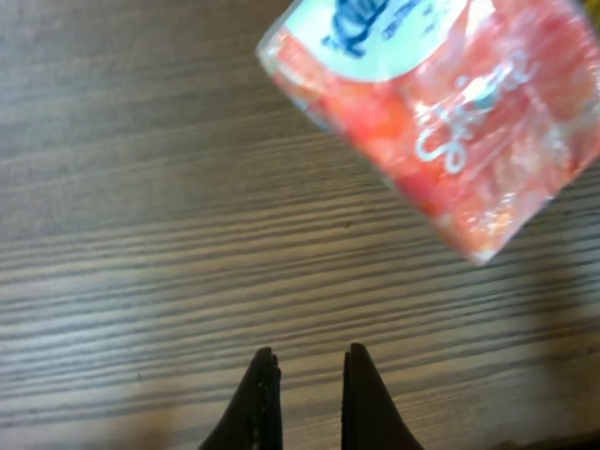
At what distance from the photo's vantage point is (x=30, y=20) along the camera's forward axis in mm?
170

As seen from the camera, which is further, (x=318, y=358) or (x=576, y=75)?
(x=318, y=358)

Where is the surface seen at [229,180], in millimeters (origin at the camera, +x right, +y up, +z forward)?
(-34, 22, 200)

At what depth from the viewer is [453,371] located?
10.12 inches

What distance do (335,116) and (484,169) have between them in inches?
1.41

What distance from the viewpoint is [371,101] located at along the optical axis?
0.266ft

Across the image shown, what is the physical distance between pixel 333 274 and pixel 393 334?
5.7cm

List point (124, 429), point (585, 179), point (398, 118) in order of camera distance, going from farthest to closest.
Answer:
1. point (124, 429)
2. point (585, 179)
3. point (398, 118)

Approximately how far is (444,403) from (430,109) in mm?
243

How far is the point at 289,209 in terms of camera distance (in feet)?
0.68

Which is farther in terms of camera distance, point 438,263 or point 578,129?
point 438,263

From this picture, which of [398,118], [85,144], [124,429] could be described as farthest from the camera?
[124,429]

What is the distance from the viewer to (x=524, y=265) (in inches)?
9.17

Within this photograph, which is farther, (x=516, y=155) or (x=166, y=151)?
(x=166, y=151)

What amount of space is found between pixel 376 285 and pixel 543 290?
0.351 ft

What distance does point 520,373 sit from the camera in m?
0.26

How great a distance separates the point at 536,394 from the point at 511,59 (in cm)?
27.2

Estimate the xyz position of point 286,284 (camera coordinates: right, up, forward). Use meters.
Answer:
(-0.007, -0.033, 0.223)

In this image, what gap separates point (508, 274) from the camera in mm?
234

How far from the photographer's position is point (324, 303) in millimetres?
230

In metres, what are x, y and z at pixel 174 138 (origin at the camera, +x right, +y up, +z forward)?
(-0.058, 0.040, 0.191)

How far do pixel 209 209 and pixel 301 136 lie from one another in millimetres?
58

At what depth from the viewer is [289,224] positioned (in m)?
0.21
